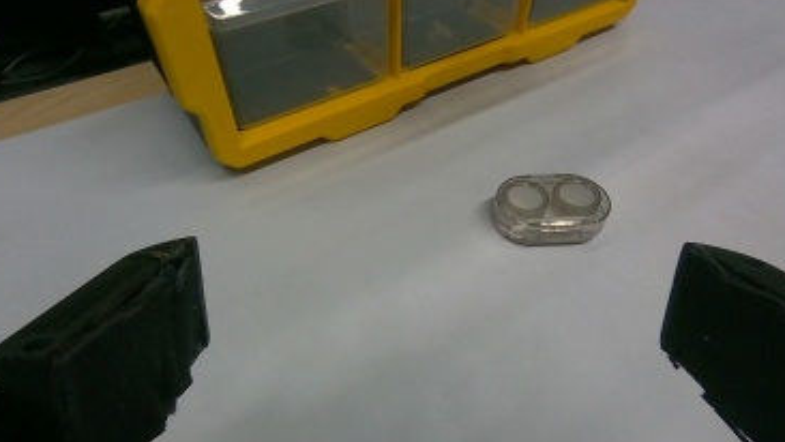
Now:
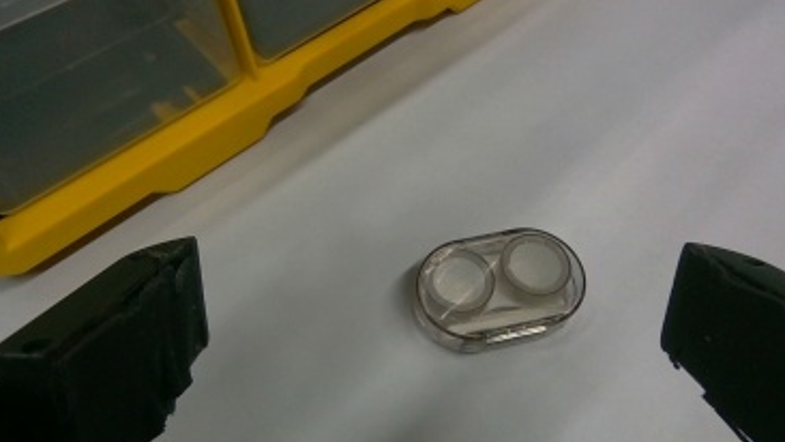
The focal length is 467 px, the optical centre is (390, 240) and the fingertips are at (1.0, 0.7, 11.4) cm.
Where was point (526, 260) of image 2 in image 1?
[571, 191]
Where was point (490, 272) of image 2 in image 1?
[546, 195]
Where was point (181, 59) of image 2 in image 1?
[346, 64]
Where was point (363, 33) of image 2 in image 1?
[468, 62]
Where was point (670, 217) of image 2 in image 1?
[677, 191]
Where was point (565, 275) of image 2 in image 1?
[596, 201]
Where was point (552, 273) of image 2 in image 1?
[588, 199]
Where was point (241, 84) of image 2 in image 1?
[386, 80]
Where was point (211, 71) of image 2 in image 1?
[367, 71]
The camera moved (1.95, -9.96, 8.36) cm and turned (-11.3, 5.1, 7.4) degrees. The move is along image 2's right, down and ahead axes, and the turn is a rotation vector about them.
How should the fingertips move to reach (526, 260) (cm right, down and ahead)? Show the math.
Match in image 1: (571, 191)
Lens distortion: small
Without the rotation = (571, 191) rotated by (11.3, -5.1, -7.4) degrees = (518, 77)
Shift in y = 77 - 260 = -183 px
Pixels from centre = 77 - 240 = -163 px
Depth = (focal length * move down - pixels from centre * move ahead) / shift = (467 * (-9.96) - (-163) * 8.36) / (-183) = (-4651.32 - (-1362.68)) / (-183) = -3288.64 / (-183) = 18.0 cm
Right of the camera = (x - centre x) * depth / focal length = (526 - 390) * 18.0 / 467 = 5.2 cm
Down from the camera = (y - centre y) * depth / focal length = (260 - 240) * 18.0 / 467 = 0.8 cm
From the fingertips = (right, down, depth) - fingertips = (5.2, 0.8, 18.0) - (1.0, 0.7, 11.4) = (4.2, 0.1, 6.6) cm
Would the fingertips close on that exact spot? no
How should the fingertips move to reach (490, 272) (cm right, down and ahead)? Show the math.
Match in image 1: (546, 195)
Lens distortion: small
Without the rotation = (546, 195) rotated by (11.3, -5.1, -7.4) degrees = (493, 84)
Shift in y = 84 - 272 = -188 px
Pixels from centre = 84 - 240 = -156 px
Depth = (focal length * move down - pixels from centre * move ahead) / shift = (467 * (-9.96) - (-156) * 8.36) / (-188) = (-4651.32 - (-1304.16)) / (-188) = -3347.16 / (-188) = 17.8 cm
Right of the camera = (x - centre x) * depth / focal length = (490 - 390) * 17.8 / 467 = 3.8 cm
Down from the camera = (y - centre y) * depth / focal length = (272 - 240) * 17.8 / 467 = 1.2 cm
From the fingertips = (right, down, depth) - fingertips = (3.8, 1.2, 17.8) - (1.0, 0.7, 11.4) = (2.8, 0.5, 6.4) cm
Would the fingertips close on that exact spot? no
